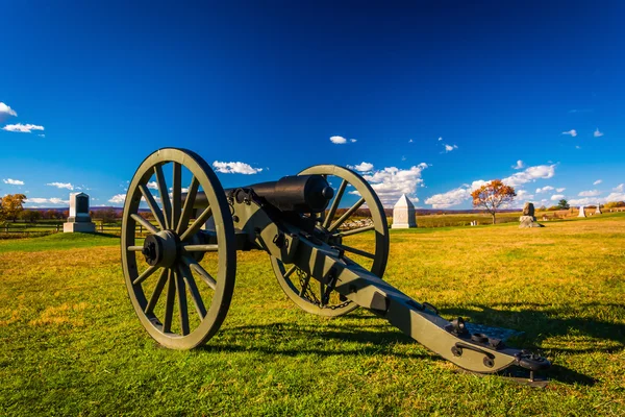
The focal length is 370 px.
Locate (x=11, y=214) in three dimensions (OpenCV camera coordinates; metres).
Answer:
(-32.96, 0.63, 41.03)

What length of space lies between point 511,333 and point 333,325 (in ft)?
6.66

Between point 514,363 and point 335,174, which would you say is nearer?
point 514,363

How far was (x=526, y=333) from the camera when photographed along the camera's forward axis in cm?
425

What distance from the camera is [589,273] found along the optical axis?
7957 millimetres

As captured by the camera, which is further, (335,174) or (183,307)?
(335,174)

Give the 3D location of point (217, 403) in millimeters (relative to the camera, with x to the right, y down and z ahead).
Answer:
(-712, 1459, 2795)

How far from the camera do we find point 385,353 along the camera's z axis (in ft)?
12.1

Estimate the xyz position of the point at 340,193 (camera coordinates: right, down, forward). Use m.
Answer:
(0.37, -0.20, 5.06)

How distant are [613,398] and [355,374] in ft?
6.24

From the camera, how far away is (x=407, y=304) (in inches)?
118

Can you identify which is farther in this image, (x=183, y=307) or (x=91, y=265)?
(x=91, y=265)

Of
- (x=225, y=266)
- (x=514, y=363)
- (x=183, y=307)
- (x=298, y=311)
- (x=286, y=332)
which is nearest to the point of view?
(x=514, y=363)

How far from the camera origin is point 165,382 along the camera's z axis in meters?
3.12

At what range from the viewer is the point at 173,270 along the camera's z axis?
383 cm

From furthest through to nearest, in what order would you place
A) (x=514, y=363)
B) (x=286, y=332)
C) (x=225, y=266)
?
(x=286, y=332)
(x=225, y=266)
(x=514, y=363)

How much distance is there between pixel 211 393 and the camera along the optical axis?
2.93 m

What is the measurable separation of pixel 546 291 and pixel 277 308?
466cm

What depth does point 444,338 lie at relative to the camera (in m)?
2.78

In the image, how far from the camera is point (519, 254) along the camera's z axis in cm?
1143

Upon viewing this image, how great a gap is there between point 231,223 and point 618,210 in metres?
72.0

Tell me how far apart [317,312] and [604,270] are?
23.2ft

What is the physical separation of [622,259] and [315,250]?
1025cm
